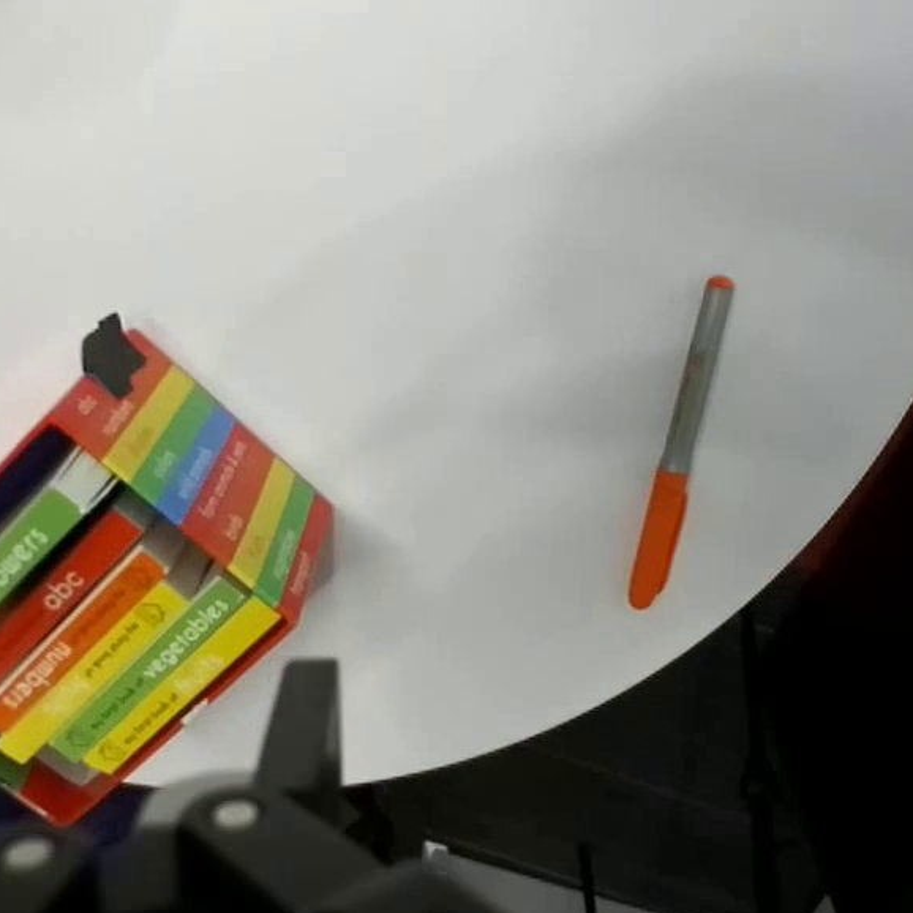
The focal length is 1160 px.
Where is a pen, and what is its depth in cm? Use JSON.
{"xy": [684, 441], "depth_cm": 45.0}
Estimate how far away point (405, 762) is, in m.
0.535
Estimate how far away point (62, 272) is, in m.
0.432
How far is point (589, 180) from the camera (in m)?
0.410
